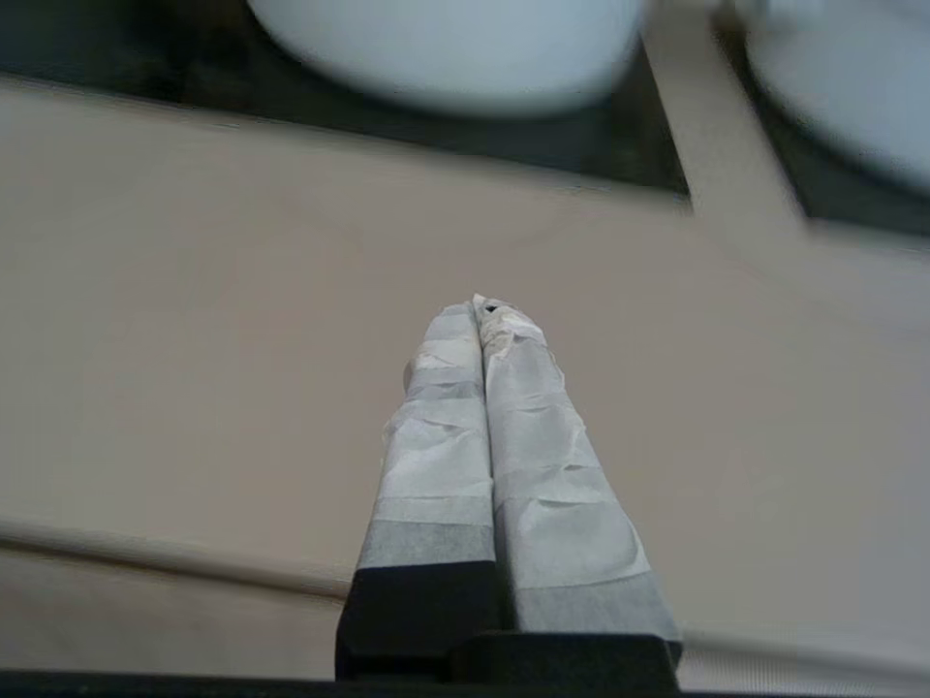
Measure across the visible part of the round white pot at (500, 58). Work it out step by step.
Actual size ≈ 22.9 cm
Edge pixels: (298, 58), (629, 58)
Size in the image = 629 - 298 = 331 px
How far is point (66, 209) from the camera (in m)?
0.285
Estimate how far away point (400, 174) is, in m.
0.337
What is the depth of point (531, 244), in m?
0.313
